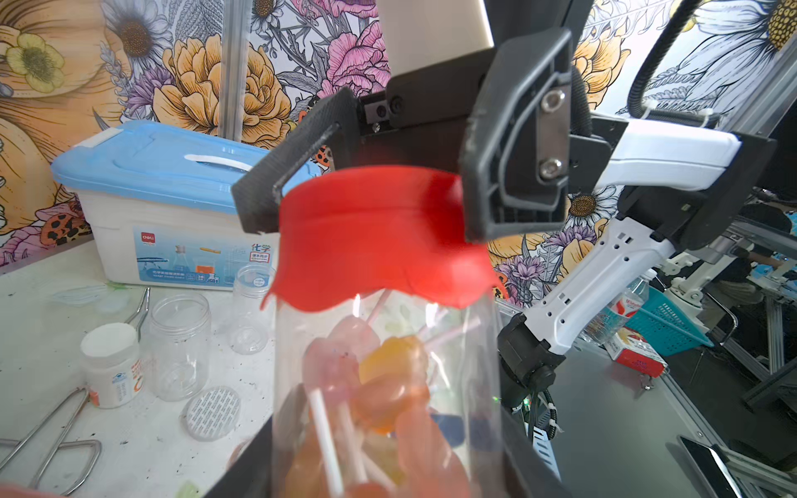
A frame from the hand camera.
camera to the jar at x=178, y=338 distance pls That's 28.8 cm.
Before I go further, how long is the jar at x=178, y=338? close to 12.7 cm
